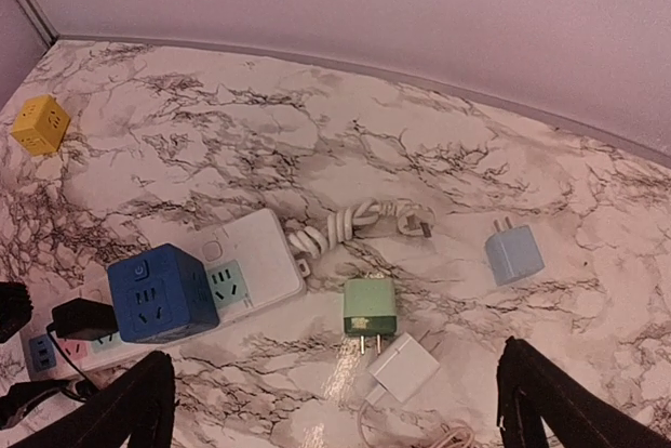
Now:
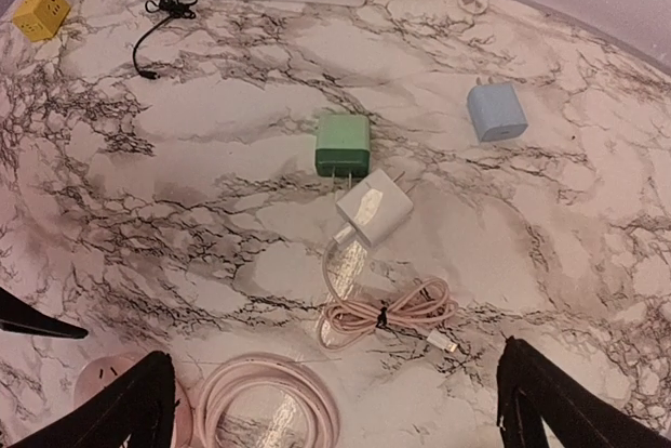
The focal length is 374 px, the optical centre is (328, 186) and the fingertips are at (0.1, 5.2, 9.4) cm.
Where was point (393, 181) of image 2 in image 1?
[420, 343]
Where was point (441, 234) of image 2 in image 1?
[464, 381]
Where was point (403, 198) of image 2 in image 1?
[430, 360]
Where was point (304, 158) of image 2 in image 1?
[331, 318]
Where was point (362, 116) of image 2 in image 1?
[386, 274]
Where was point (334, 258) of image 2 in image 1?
[367, 413]
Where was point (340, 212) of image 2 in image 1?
[371, 375]
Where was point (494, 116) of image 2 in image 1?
[513, 265]
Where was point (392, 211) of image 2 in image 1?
[420, 373]
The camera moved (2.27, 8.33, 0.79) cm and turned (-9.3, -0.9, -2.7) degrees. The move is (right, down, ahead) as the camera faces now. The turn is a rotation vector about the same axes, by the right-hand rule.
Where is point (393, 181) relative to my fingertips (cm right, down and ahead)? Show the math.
In image 1: (420, 343)
Lens distortion: too large to triangulate
Estimated depth ≈ 28.2 cm
Right of the camera = (x - centre x) × depth / focal length = (393 - 328) × 28.2 / 374 = 4.9 cm
Down from the camera = (y - centre y) × depth / focal length = (181 - 186) × 28.2 / 374 = -0.4 cm
From the fingertips = (right, down, depth) - fingertips = (4.9, -0.4, 28.2) - (0.1, 5.2, 9.4) = (4.8, -5.6, 18.8) cm
If I closed now, would that point be between the fingertips? no
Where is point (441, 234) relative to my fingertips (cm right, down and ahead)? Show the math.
In image 1: (464, 381)
Lens distortion: too large to triangulate
Estimated depth ≈ 27.8 cm
Right of the camera ≈ 8.7 cm
Down from the camera ≈ 3.6 cm
From the fingertips = (right, down, depth) - fingertips = (8.7, 3.6, 27.8) - (0.1, 5.2, 9.4) = (8.6, -1.6, 18.4) cm
If I closed now, would that point be between the fingertips? no
